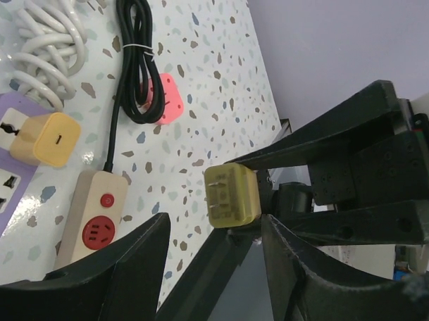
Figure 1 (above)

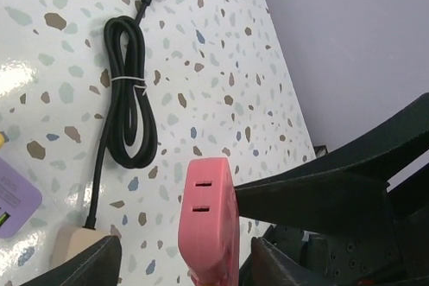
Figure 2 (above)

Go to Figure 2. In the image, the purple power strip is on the left.
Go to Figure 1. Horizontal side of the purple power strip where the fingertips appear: right
